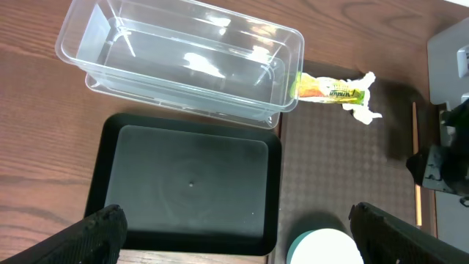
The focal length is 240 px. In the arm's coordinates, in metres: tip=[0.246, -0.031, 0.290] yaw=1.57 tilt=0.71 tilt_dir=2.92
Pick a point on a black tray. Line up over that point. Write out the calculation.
Black tray: at (187, 173)
Spot straight below the gripper: (199, 195)
Gap right in the picture ≈ -0.020 m
Gap up in the picture ≈ 0.034 m
Picture right, in the arm's axes = (cos(yaw), sin(yaw)) = (cos(1.57), sin(1.57)) = (0.001, 1.000)
Picture up, in the arm's axes = (-sin(yaw), cos(yaw)) = (-1.000, 0.001)
Move = gap right × picture right + gap up × picture up = -0.020 × (0.001, 1.000) + 0.034 × (-1.000, 0.001) = (-0.034, -0.020) m
Target = tip + move = (0.246, -0.031) + (-0.034, -0.020) = (0.212, -0.051) m
Distance to move = √((-0.034)² + (-0.020)²) = 0.039 m
Lined up to begin with (within 0.02 m)? 0.039 ≥ 0.02, so no
